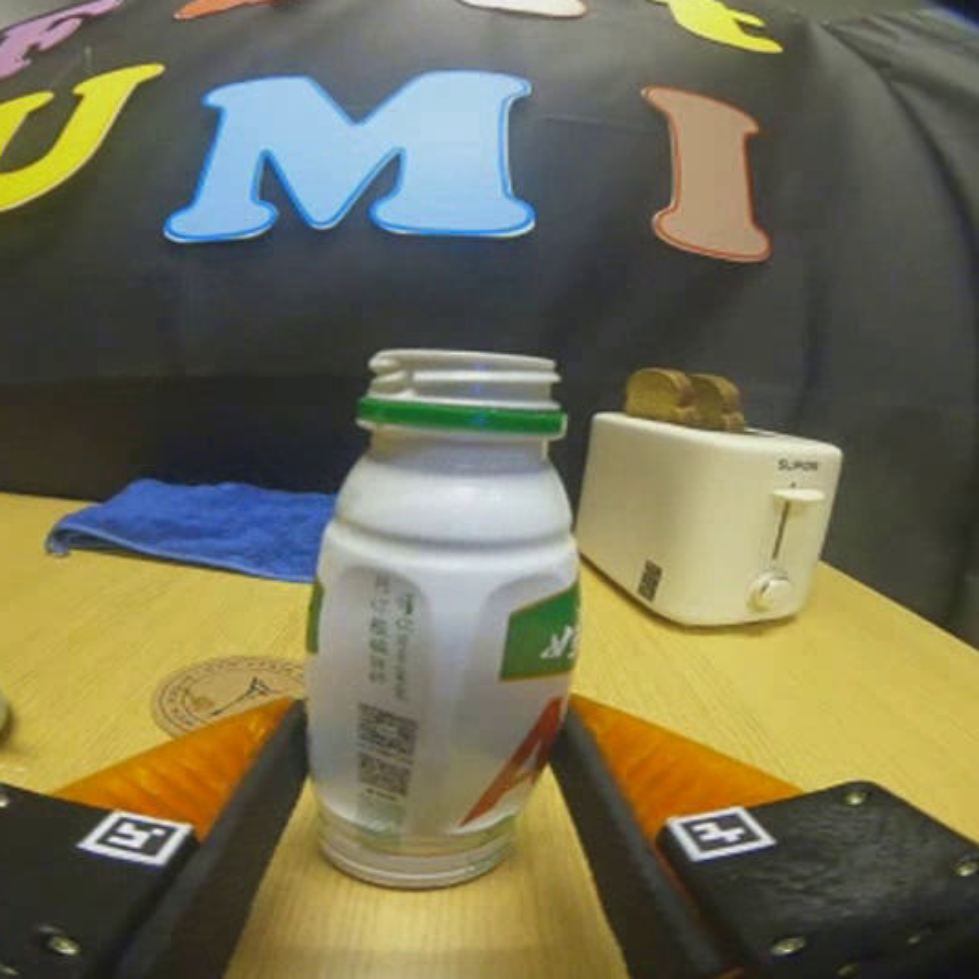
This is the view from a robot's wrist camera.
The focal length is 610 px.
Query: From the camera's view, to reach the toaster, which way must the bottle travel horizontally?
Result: Right
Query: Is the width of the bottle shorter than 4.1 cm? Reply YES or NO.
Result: NO
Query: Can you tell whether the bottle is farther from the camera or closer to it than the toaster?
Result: Closer
